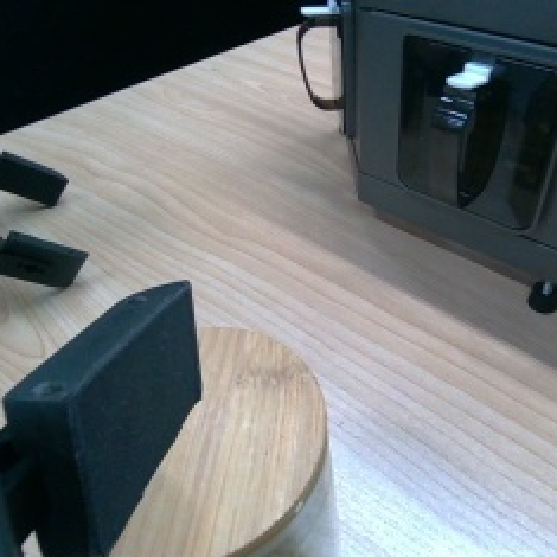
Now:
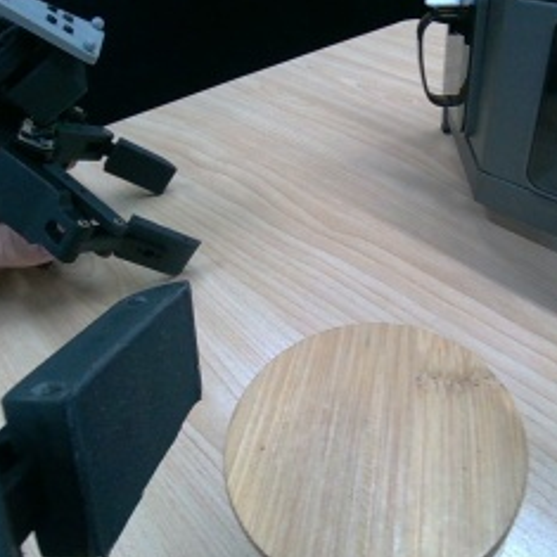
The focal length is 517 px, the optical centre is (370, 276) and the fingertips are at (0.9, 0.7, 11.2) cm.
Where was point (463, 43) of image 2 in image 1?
[340, 51]
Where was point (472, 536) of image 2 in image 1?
[263, 511]
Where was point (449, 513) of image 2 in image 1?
[245, 493]
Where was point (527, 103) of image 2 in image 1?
[390, 108]
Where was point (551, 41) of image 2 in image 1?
[402, 52]
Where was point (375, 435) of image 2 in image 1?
[191, 430]
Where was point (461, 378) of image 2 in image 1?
[277, 373]
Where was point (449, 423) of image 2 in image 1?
[259, 414]
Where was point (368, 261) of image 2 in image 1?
[258, 264]
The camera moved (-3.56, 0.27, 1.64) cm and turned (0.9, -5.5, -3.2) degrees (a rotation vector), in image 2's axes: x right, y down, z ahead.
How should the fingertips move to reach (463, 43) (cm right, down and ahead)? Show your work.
In image 1: (340, 51)
Lens distortion: small
Corrected for the turn = (340, 51) rotated by (-0.9, 5.5, 3.2) degrees = (402, 61)
Parallax in x = 402 - 463 = -61 px
Pixels from centre = 402 - 370 = 32 px
Depth = (focal length · move right - pixels from centre · move ahead) / parallax = (517 · (-3.56) - 32 · 1.64) / (-61) = (-1840.52 - 52.48) / (-61) = -1893 / (-61) = 31.0 cm
Right of the camera = (x - centre x) · depth / focal length = (463 - 370) · 31.0 / 517 = 5.6 cm
Down from the camera = (y - centre y) · depth / focal length = (43 - 276) · 31.0 / 517 = -14.0 cm
From the fingertips = (right, down, depth) - fingertips = (5.6, -14.0, 31.0) - (0.9, 0.7, 11.2) = (4.7, -14.7, 19.8) cm
Would closing now pinch that exact spot? no
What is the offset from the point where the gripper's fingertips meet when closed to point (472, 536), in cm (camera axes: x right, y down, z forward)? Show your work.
In image 1: (263, 511)
Lens distortion: small
Corrected for the turn = (263, 511) rotated by (-0.9, 5.5, 3.2) degrees = (300, 512)
Parallax in x = 300 - 472 = -172 px
Pixels from centre = 300 - 370 = -70 px
Depth = (focal length · move right - pixels from centre · move ahead) / parallax = (517 · (-3.56) - (-70) · 1.64) / (-172) = (-1840.52 - (-114.8)) / (-172) = -1725.72 / (-172) = 10.0 cm
Right of the camera = (x - centre x) · depth / focal length = (472 - 370) · 10.0 / 517 = 2.0 cm
Down from the camera = (y - centre y) · depth / focal length = (536 - 276) · 10.0 / 517 = 5.0 cm
From the fingertips = (right, down, depth) - fingertips = (2.0, 5.0, 10.0) - (0.9, 0.7, 11.2) = (1.1, 4.3, -1.2) cm
Would closing now pinch that exact spot? no
